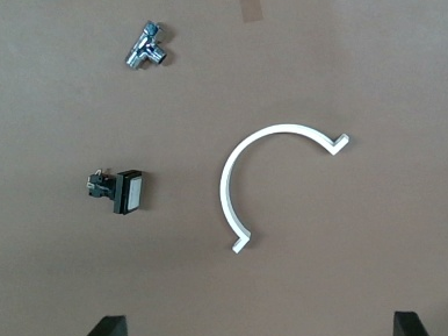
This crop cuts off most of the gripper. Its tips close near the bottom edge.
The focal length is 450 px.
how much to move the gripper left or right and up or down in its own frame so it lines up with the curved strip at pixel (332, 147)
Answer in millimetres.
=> right 59 mm, up 36 mm
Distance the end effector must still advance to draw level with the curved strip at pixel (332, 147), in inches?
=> roughly 15.0 in
